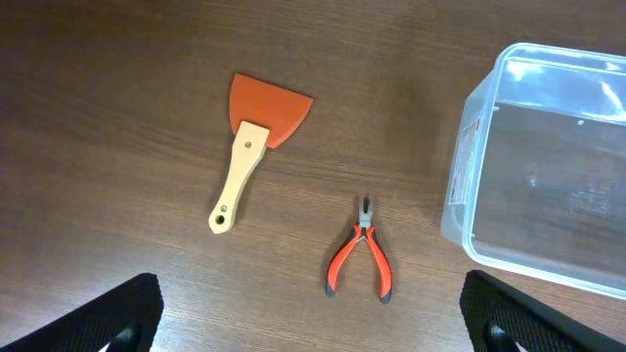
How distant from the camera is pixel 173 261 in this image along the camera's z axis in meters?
0.368

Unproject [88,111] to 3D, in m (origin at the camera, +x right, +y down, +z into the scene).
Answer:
(-0.283, -0.081, 0.395)

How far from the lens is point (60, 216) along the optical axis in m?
0.385

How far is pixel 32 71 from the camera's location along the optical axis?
1.334ft

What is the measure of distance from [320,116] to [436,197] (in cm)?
15.9

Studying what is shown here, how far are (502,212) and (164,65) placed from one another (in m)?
0.432

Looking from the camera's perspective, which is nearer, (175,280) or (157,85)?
(175,280)

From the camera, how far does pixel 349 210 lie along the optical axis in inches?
14.06

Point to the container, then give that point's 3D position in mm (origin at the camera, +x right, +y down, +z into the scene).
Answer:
[548, 167], at (256, -10, 344)

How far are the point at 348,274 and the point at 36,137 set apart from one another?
42.3 centimetres

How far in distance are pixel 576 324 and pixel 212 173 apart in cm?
35.7

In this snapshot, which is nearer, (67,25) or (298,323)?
(298,323)

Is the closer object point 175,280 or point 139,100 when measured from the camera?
point 175,280

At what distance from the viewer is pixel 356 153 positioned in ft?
1.189

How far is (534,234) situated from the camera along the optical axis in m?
0.339

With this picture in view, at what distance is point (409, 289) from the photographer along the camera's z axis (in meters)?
0.344

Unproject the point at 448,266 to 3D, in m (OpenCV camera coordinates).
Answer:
(0.146, 0.097, 0.343)

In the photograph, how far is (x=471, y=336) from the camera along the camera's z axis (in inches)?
3.58
